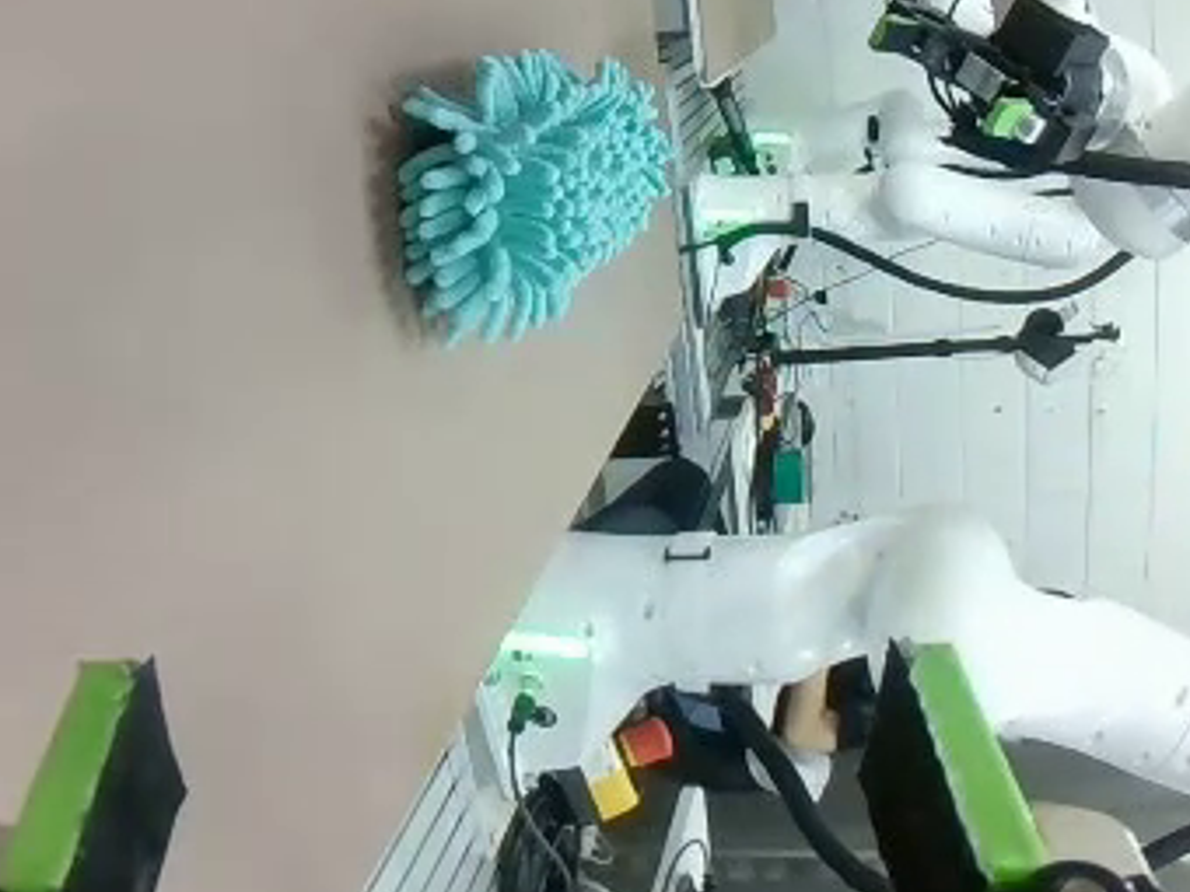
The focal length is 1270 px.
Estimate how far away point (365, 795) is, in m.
0.417
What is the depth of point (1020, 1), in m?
0.759
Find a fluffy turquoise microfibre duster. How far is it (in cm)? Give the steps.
Location: (544, 173)
Edge pixels: (522, 54), (549, 318)
Size in pixels = √((549 − 522)² + (318 − 54)²) = 265 px
Real size ≈ 10.7 cm
Distance from the camera = focal length × real size / size in pixels = 1270 × 10.7 / 265 = 51.3 cm
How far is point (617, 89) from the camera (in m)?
0.555
